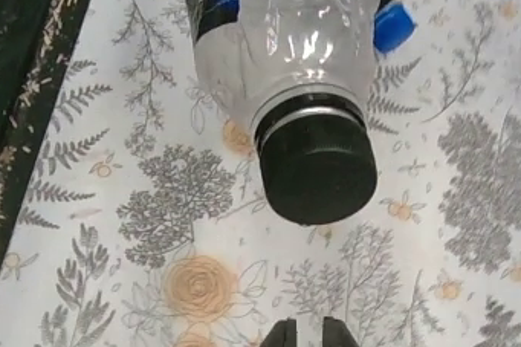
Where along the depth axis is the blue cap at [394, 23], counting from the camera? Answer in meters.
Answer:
0.390
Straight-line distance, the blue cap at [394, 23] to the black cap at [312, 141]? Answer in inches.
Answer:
11.1
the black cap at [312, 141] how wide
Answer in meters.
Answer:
0.028
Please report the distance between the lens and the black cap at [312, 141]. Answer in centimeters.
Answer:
14.3
